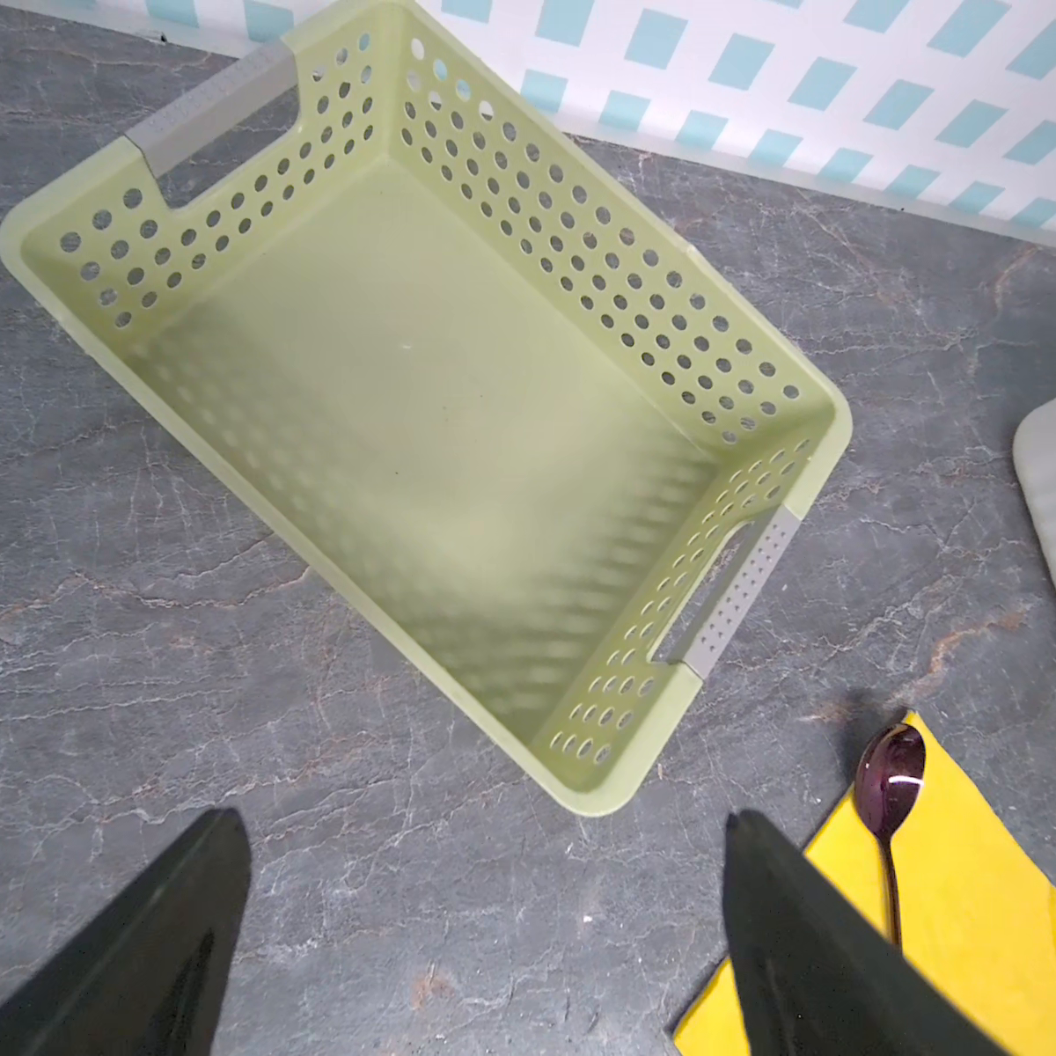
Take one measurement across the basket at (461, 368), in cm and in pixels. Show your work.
Real size ≈ 29.5 cm
Opposite edges: (179, 99), (734, 629)
Size in pixels = √((734 - 179)² + (629 - 99)²) = 767 px
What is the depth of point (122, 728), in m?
0.251
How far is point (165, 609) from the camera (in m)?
0.266
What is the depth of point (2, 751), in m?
0.241
